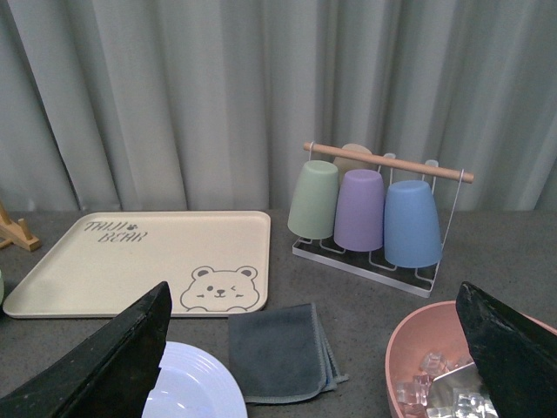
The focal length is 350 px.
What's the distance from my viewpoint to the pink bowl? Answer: 36.3 cm.
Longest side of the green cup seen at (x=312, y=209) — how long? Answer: 12.2 cm.
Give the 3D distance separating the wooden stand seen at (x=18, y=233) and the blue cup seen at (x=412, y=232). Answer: 66.9 cm.
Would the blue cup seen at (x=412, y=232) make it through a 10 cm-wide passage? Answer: Yes.
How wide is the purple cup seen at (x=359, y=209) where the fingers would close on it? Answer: 6.7 cm.
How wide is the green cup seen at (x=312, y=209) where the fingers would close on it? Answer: 6.8 cm.
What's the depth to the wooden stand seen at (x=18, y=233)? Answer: 62.1 cm.
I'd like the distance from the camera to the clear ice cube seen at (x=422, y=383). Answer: 34.5 cm.
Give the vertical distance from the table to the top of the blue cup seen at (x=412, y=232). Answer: 16.4 cm.
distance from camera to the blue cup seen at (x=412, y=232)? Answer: 46.2 cm.
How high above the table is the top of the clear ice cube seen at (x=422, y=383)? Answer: 4.7 cm.
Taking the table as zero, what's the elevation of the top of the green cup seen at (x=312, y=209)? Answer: 16.4 cm.
